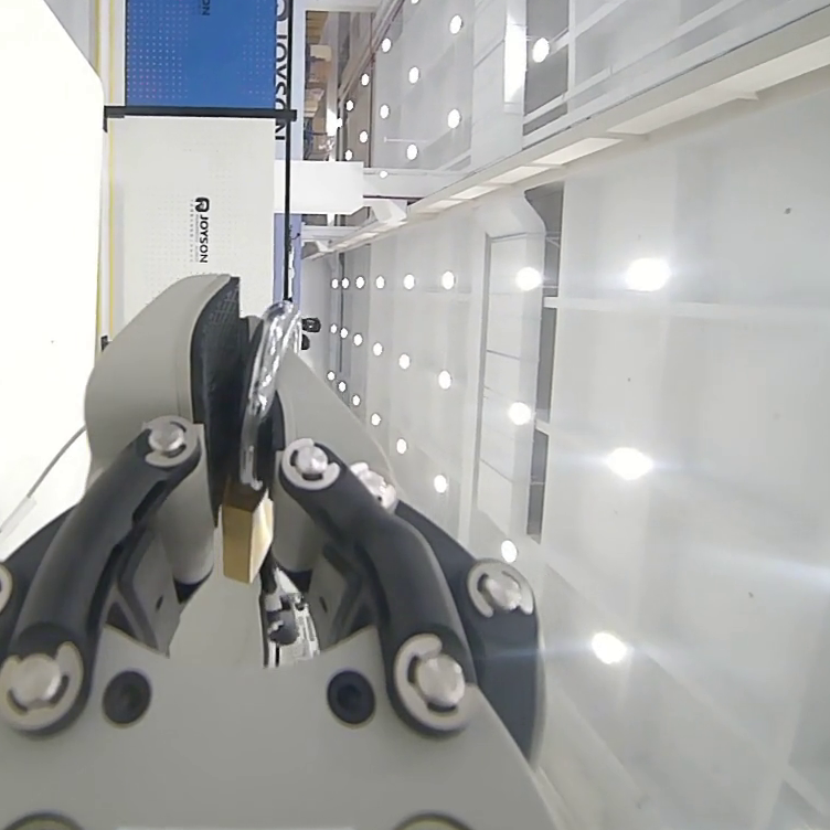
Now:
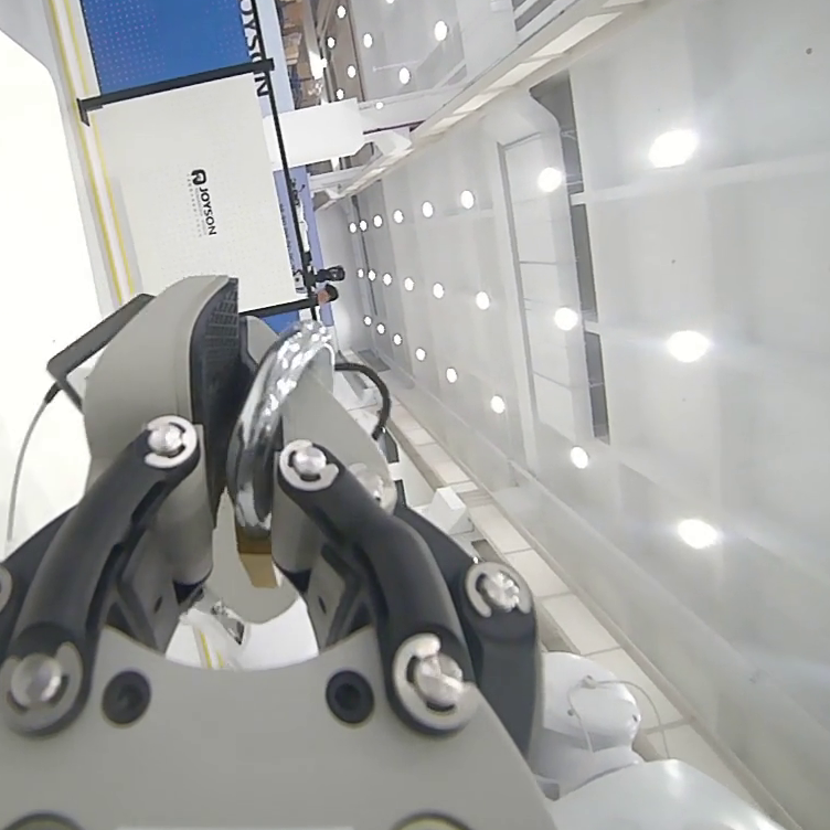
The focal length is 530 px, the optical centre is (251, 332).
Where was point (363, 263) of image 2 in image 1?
[338, 319]
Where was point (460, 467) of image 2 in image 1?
hidden
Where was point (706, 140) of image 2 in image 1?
[679, 273]
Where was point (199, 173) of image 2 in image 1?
[203, 201]
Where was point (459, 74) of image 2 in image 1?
[463, 162]
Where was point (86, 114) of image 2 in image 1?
[107, 120]
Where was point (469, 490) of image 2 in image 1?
hidden
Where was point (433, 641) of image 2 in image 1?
on the gripper
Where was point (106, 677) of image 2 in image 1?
on the gripper
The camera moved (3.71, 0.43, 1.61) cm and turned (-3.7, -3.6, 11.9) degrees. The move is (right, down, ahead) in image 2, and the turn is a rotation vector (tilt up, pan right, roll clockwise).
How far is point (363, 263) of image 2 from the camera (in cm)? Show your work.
In image 1: (338, 319)
Lens distortion: small
With the camera's turn undone = (338, 319) rotated by (3.7, 3.6, -11.9) degrees = (365, 263)
Disparity in x = 365 - 363 = 2 px, too small to triangulate
Depth by eye ~ 731.5 cm
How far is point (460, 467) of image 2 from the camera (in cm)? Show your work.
In image 1: hidden, so can't triangulate
Depth by eye ~ 679.1 cm
